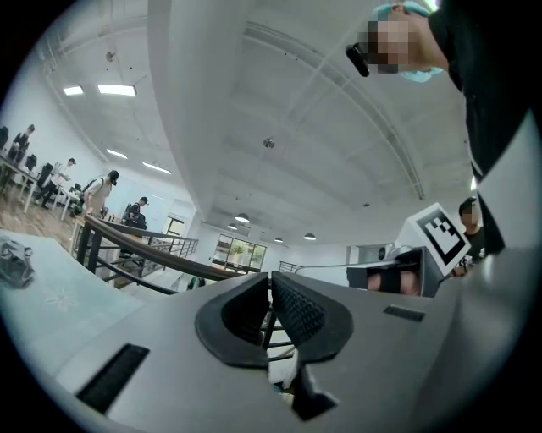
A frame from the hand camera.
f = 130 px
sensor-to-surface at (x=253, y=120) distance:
2.32 m.
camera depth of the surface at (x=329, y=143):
2.41 m.
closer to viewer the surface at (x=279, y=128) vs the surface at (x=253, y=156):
The surface at (x=279, y=128).
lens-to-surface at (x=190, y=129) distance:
1.40 m.
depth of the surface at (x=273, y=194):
5.15 m.
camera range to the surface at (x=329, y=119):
1.91 m.
